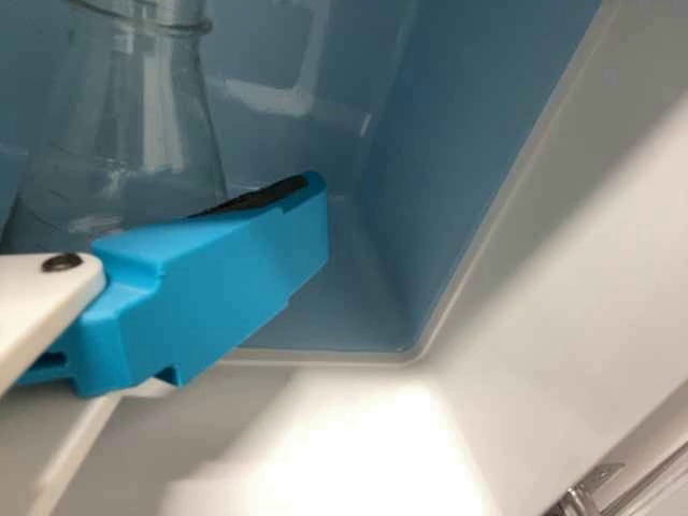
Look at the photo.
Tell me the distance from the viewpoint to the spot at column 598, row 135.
about 13.1 cm
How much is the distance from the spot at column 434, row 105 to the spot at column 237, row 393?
about 14.7 cm
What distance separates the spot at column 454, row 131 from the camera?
about 19.4 cm
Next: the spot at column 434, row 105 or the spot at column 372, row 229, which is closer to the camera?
the spot at column 434, row 105
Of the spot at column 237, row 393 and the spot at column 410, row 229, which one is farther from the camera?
the spot at column 410, row 229
